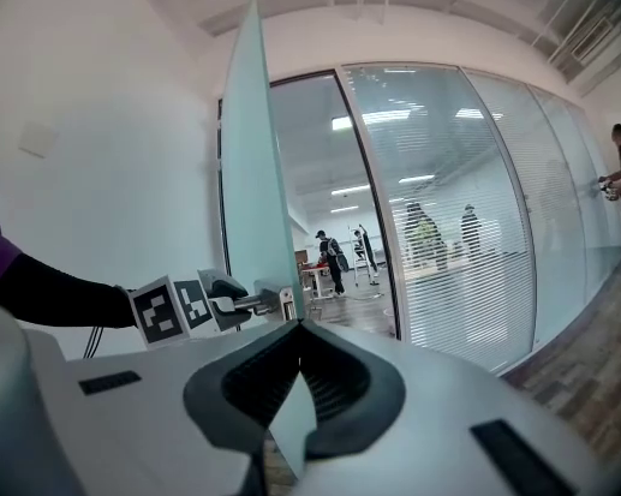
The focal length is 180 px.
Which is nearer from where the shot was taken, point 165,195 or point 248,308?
point 248,308

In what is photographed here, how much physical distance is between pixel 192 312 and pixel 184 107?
3.853 feet

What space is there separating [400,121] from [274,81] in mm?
896

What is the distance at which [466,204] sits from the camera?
850 millimetres

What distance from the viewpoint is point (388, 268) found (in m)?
0.891

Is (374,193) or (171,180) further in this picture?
(374,193)

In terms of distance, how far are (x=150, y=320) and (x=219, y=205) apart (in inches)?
37.73

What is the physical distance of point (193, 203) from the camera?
2.705ft

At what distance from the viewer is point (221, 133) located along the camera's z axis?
0.954m

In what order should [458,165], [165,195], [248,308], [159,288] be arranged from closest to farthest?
[159,288], [248,308], [165,195], [458,165]

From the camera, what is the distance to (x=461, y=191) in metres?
0.852

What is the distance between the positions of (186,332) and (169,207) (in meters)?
0.768

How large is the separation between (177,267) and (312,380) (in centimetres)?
82.3

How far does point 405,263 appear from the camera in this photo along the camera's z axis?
2.864 feet

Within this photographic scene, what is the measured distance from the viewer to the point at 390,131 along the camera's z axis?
2.912 feet

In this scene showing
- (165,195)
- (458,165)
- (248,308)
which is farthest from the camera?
(458,165)

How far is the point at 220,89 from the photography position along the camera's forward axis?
955mm

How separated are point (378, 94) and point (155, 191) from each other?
1.370m

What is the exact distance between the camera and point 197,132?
84.5 centimetres

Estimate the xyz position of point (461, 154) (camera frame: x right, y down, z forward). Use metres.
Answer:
(0.951, -0.552, 0.851)

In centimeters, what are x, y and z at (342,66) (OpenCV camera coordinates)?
(24.5, -124.8, 89.4)

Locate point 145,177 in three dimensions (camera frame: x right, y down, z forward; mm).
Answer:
(-651, -265, 523)

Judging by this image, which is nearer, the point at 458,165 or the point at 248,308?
the point at 248,308
